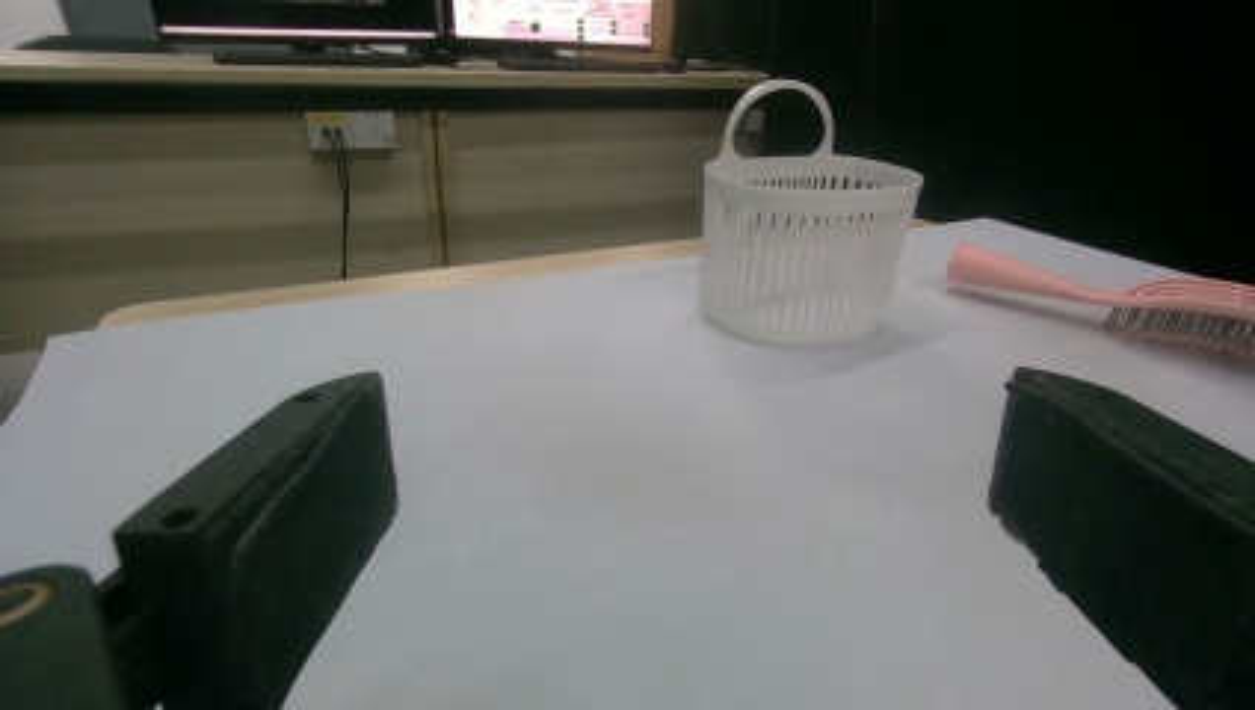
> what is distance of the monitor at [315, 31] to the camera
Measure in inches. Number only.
60.1
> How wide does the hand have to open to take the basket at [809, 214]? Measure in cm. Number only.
11.9
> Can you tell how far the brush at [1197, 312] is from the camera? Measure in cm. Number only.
38.7
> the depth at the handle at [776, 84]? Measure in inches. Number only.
15.4
